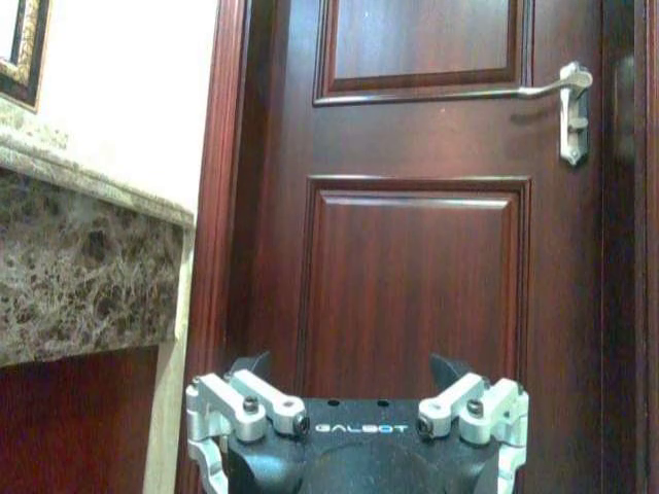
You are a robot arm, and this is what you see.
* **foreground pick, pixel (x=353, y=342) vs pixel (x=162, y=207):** Pixel (x=162, y=207).
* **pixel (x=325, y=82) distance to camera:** 0.76 meters.
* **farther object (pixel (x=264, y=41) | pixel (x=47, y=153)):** Pixel (x=264, y=41).
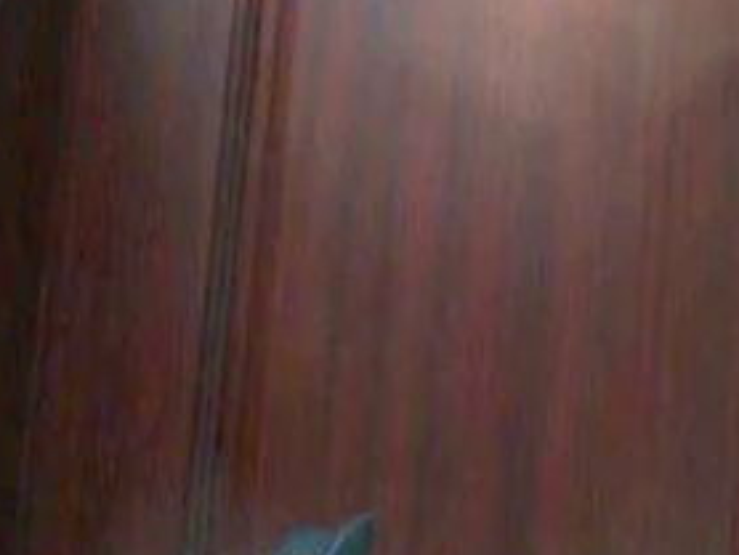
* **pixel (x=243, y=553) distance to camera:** 0.65 meters.
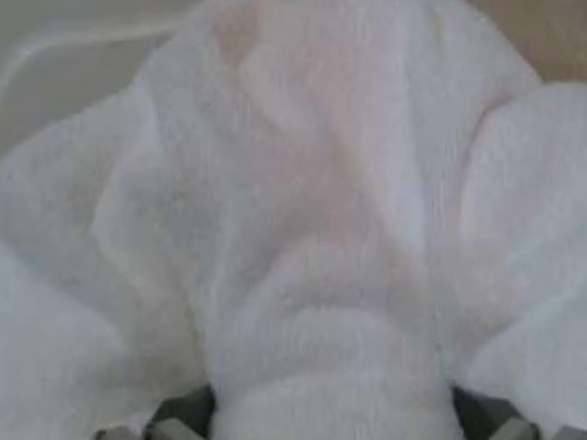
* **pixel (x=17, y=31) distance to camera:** 0.33 meters.
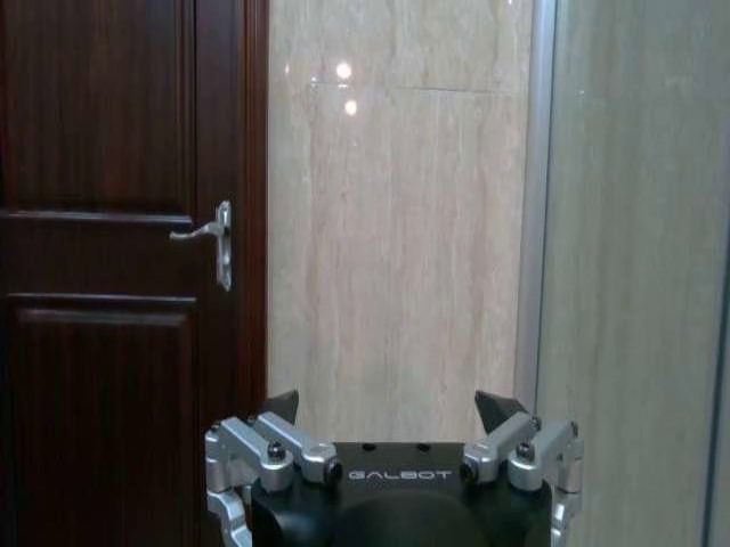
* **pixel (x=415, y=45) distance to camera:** 0.72 meters.
